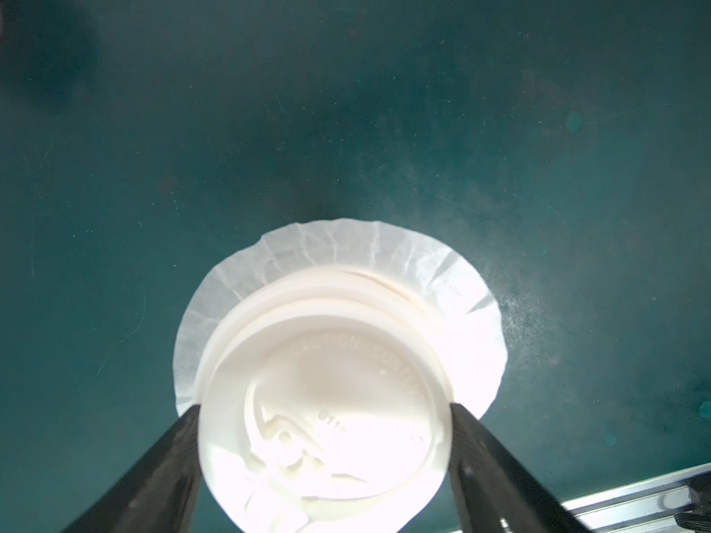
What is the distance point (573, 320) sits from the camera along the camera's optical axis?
28.9 cm

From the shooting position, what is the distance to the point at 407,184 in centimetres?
25.7

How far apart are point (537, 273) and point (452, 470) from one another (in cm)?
22.5

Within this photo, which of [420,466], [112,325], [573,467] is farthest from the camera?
[573,467]

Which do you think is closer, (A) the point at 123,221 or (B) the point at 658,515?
(A) the point at 123,221

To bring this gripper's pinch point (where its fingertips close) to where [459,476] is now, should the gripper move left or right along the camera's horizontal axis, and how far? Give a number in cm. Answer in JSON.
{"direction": "right", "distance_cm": 4.1}

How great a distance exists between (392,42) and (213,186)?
182 mm

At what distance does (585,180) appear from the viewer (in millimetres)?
262

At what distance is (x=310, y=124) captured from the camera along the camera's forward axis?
0.797ft

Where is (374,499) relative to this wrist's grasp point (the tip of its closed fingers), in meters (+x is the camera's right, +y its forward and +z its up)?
(0.016, 0.004, -0.023)

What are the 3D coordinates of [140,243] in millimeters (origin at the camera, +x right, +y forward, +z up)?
(-201, 258, 20)

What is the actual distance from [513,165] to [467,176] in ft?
0.121

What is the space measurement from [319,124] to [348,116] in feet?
0.080

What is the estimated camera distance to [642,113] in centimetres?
25.3

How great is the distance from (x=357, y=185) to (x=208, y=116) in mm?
137

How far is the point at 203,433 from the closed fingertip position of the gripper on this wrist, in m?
0.041

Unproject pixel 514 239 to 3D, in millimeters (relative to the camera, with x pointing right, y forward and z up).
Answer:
(133, 271, 22)

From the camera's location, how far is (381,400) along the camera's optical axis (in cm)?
10.1

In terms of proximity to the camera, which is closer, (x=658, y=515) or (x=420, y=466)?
(x=420, y=466)

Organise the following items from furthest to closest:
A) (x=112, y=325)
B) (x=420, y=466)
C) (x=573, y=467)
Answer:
(x=573, y=467), (x=112, y=325), (x=420, y=466)

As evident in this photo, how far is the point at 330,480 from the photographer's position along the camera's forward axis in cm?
10.0

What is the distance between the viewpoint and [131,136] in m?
0.237

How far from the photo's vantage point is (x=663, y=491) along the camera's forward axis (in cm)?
33.1

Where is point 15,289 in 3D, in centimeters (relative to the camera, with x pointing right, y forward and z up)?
(-33.7, 26.2, -2.2)

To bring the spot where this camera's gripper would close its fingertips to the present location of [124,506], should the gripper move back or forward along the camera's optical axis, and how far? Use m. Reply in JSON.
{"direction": "back", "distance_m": 0.038}

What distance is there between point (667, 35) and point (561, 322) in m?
0.217

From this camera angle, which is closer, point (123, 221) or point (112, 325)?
point (123, 221)
